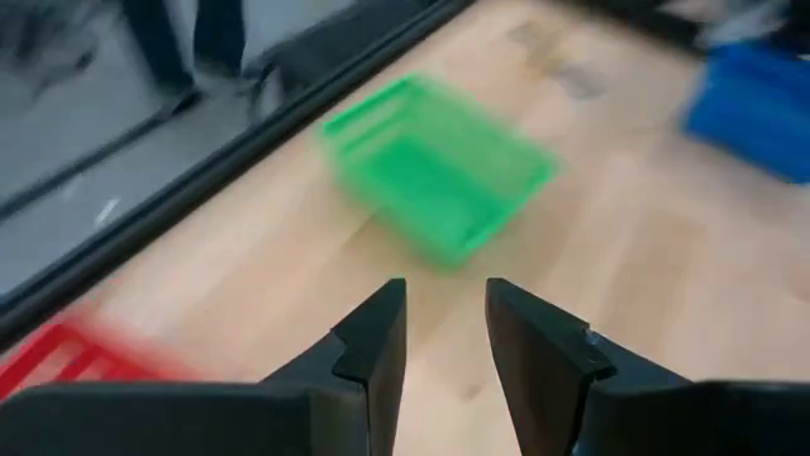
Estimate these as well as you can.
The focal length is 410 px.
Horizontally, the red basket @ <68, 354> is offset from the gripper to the left.
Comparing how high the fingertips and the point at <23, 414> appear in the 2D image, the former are higher.
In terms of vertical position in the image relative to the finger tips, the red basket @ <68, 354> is further down.
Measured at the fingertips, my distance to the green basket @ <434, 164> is 28 cm.
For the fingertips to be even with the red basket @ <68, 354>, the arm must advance 8 cm.
